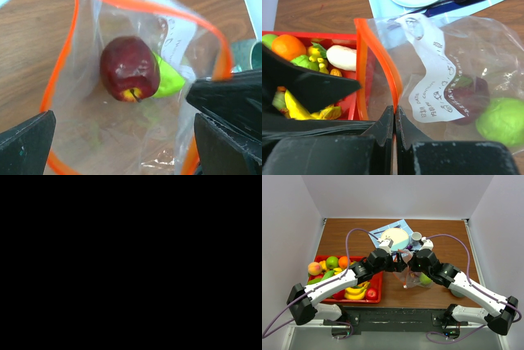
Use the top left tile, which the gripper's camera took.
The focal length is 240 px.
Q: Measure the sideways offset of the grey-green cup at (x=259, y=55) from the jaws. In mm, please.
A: 257mm to the right
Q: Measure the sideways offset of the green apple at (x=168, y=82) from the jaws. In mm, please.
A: 58mm to the right
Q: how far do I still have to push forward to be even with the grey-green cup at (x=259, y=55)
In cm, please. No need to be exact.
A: 27cm
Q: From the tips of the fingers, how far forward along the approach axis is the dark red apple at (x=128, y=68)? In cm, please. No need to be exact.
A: 13cm
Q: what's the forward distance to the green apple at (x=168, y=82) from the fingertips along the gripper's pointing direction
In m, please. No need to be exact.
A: 0.16m
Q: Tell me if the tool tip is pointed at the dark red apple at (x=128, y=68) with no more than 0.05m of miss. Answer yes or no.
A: no
